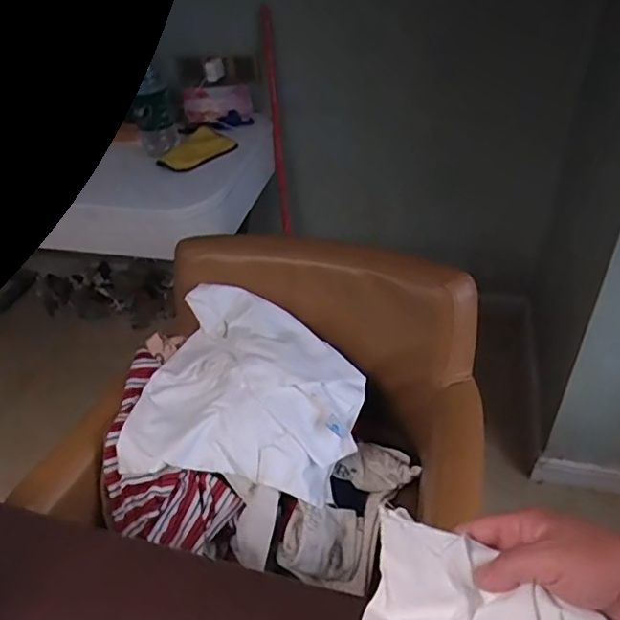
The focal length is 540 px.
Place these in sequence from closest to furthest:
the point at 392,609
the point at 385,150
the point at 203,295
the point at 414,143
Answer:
the point at 392,609
the point at 203,295
the point at 414,143
the point at 385,150

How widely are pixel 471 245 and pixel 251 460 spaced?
49.07 inches

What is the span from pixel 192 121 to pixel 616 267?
54.08 inches

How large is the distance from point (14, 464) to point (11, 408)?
33.1cm

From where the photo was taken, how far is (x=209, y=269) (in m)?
1.063

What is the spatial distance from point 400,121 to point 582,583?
1.473 m

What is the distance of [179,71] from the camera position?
178.9 cm

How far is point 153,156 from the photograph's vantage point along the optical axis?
5.502 feet

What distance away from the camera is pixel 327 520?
0.870 metres

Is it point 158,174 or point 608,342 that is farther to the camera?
point 158,174

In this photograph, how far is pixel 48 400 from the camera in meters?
1.992

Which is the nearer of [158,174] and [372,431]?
[372,431]

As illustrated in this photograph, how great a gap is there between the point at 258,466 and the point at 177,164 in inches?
37.84

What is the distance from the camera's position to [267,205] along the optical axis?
1843 millimetres

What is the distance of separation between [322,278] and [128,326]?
141.9 centimetres

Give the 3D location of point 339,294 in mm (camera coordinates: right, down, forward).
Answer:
(53, -29, 988)

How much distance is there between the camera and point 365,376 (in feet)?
3.301

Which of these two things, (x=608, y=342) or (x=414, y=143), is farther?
(x=414, y=143)

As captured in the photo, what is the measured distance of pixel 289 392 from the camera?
0.916m

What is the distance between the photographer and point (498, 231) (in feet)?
5.568

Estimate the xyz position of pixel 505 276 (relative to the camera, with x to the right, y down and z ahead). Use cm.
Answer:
(67.5, -11.7, 187.4)

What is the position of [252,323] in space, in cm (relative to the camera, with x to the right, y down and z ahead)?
(-10.8, 2.6, 101.0)

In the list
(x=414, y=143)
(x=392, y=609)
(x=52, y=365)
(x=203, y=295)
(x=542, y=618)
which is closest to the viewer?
(x=542, y=618)
